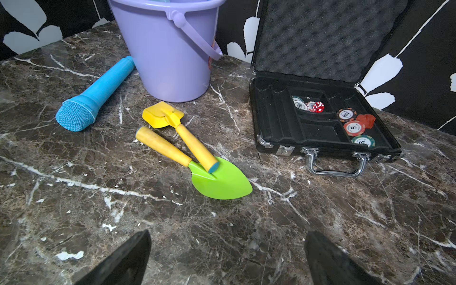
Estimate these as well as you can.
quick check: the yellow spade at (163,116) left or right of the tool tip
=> Left
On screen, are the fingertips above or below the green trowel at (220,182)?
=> Below
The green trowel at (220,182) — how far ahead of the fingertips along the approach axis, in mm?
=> Approx. 151 millimeters
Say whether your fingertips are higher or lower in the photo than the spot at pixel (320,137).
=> Lower
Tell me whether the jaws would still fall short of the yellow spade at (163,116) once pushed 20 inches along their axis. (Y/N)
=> N
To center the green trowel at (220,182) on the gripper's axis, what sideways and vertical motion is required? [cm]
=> Left 1.2 centimeters, then down 8.1 centimeters
